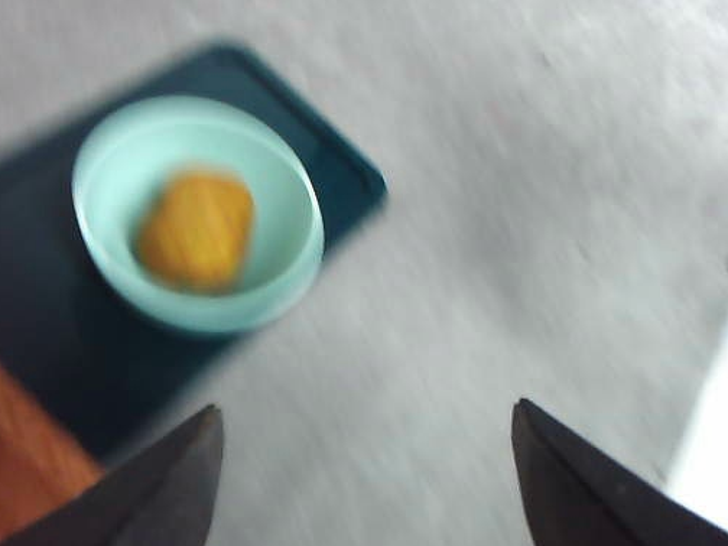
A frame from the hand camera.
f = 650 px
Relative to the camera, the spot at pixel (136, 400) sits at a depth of 33.5 centimeters.
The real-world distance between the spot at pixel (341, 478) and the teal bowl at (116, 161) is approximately 21.0 centimeters.
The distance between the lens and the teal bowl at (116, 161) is 35.4 centimeters.
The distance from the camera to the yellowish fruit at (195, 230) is 34.7 centimeters.
